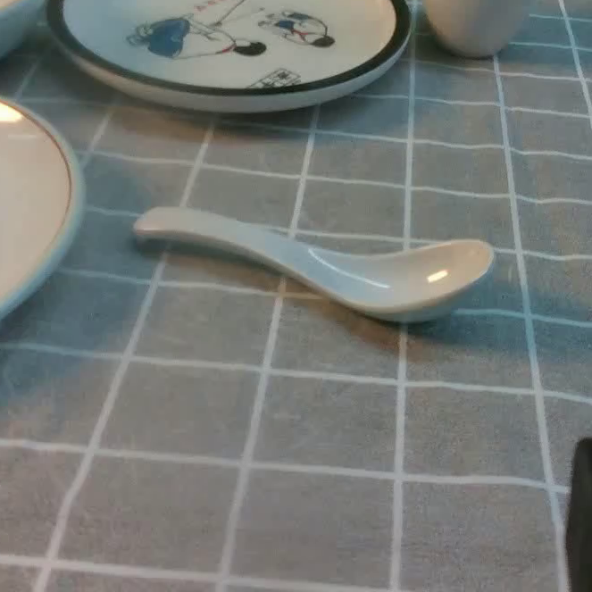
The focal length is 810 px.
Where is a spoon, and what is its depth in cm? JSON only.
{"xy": [404, 287], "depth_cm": 30.2}
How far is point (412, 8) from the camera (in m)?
0.49
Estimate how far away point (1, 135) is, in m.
0.34
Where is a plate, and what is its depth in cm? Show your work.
Pixel: (219, 30)
Opposite edges: (53, 30), (409, 30)
Span in the image = 409 − 53 = 356 px
Actual span ≈ 17.9 cm
Distance = focal length × actual span / span in the image = 810 × 17.9 / 356 = 40.7 cm
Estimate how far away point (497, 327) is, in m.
0.31
